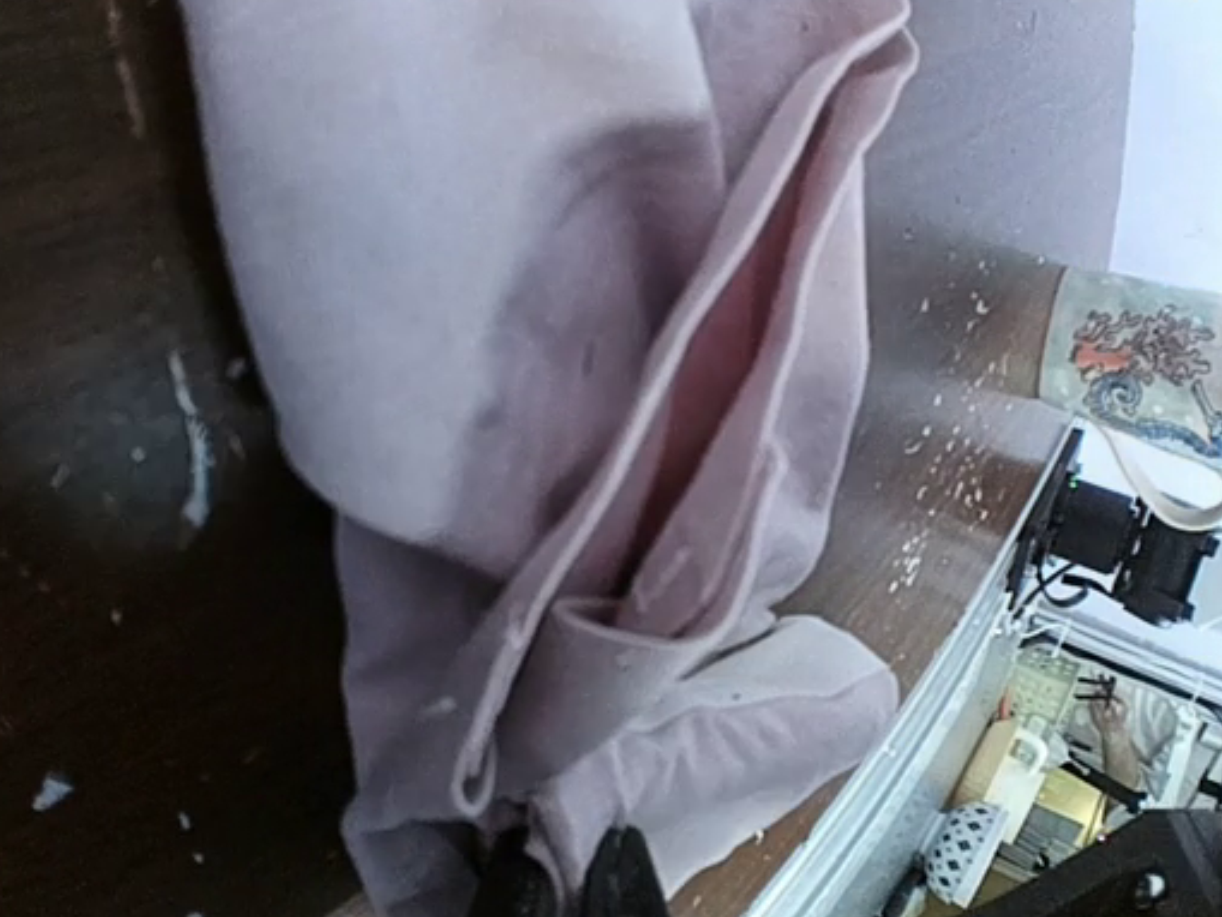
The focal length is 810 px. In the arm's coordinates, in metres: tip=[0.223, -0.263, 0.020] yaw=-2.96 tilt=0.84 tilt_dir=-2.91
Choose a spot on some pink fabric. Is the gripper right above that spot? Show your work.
Pink fabric: at (543, 111)
Spot straight below the gripper: (483, 799)
Gap right in the picture ≈ 0.005 m
Gap up in the picture ≈ 0.086 m
Picture right, in the arm's axes = (cos(yaw), sin(yaw)) = (cos(-2.96), sin(-2.96)) = (-0.984, -0.181)
Picture up, in the arm's axes = (-sin(yaw), cos(yaw)) = (0.181, -0.984)
Move = gap right × picture right + gap up × picture up = 0.005 × (-0.984, -0.181) + 0.086 × (0.181, -0.984) = (0.011, -0.086) m
Target = tip + move = (0.223, -0.263) + (0.011, -0.086) = (0.234, -0.349) m
Distance to move = √(0.011² + (-0.086)²) = 0.087 m
Lined up (within 0.02 m)? 0.087 ≥ 0.02, so no
